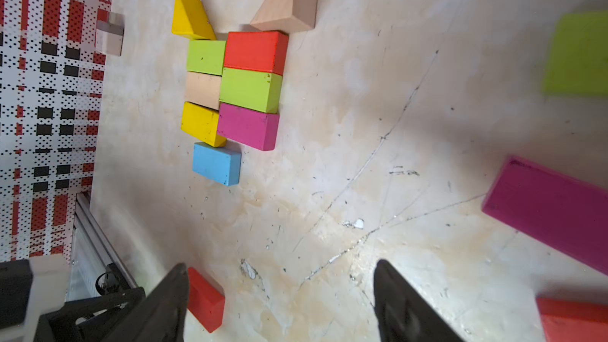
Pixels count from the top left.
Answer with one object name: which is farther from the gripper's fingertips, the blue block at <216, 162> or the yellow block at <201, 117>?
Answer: The yellow block.
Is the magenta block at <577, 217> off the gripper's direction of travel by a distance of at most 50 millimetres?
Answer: No.
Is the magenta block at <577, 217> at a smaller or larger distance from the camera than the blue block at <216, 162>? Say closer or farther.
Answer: Closer.
